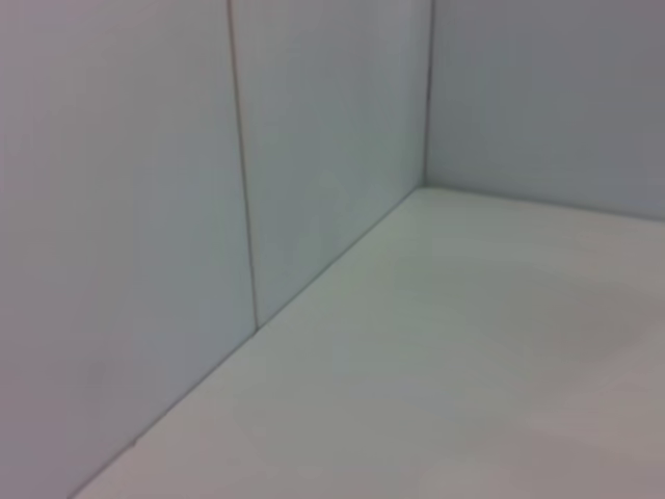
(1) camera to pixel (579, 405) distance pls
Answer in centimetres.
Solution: 44.5
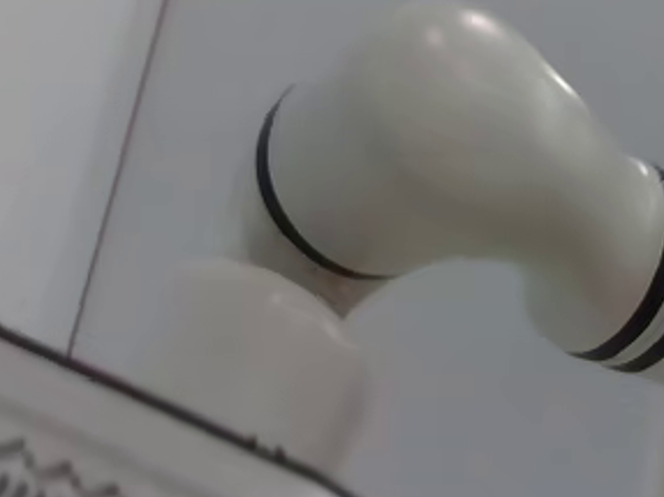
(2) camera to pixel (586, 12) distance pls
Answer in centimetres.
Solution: 95.7
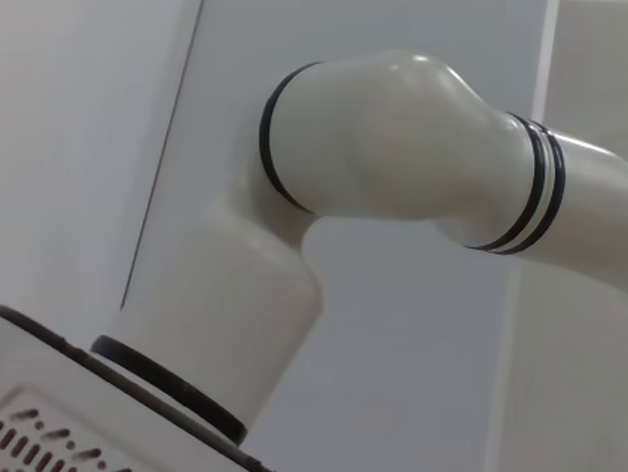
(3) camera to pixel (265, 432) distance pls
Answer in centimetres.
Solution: 88.1
